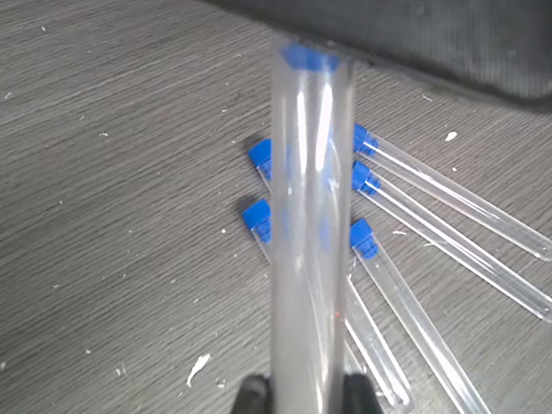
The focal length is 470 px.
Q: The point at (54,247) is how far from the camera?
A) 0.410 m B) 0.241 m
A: B)
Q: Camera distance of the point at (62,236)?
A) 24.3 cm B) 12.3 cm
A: A)
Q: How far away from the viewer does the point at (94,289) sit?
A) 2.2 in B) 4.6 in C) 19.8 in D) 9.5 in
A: D)
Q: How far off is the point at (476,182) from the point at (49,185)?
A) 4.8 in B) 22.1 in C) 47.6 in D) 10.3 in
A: D)
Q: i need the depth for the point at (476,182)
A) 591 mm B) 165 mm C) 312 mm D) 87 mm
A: C)
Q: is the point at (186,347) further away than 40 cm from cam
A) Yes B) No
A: B)
